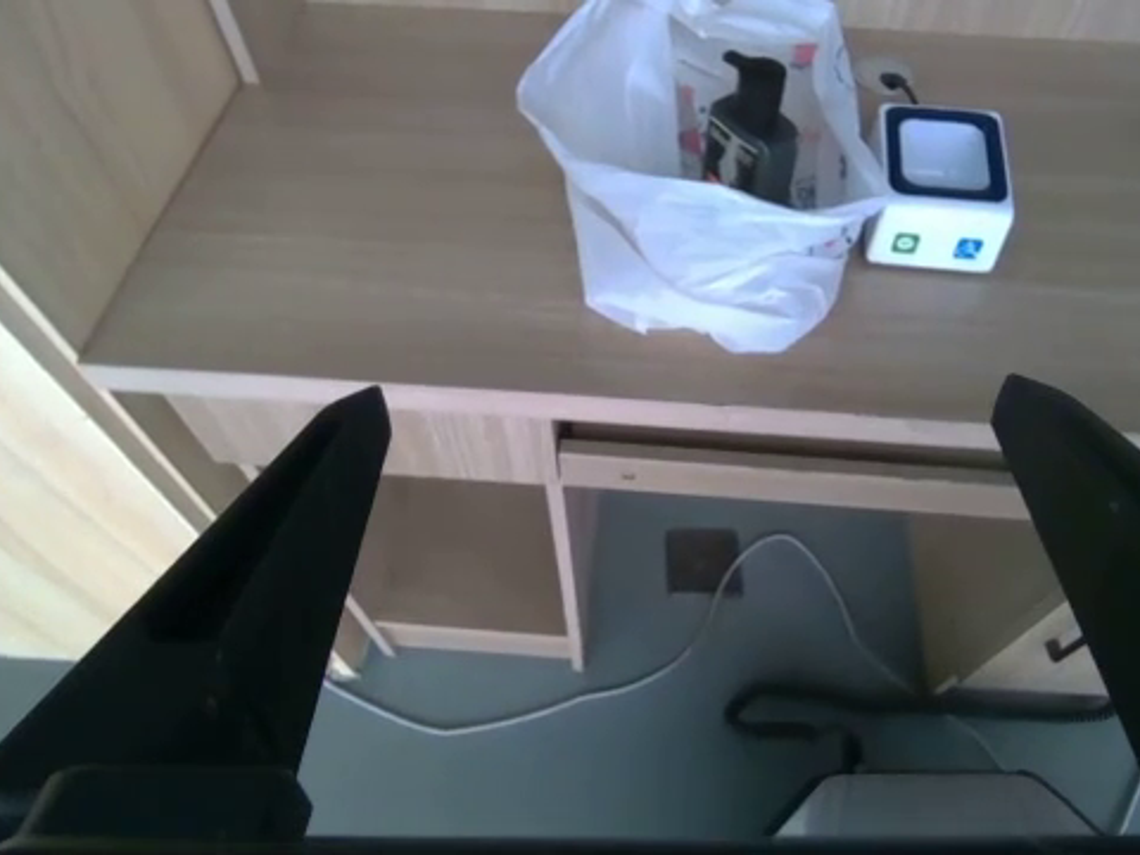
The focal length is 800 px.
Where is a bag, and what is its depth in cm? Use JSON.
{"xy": [718, 262], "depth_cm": 47.9}
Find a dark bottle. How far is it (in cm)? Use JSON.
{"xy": [749, 131], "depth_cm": 50.7}
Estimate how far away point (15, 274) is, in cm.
46.9
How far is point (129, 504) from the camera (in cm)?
65.6
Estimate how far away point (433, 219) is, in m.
0.602
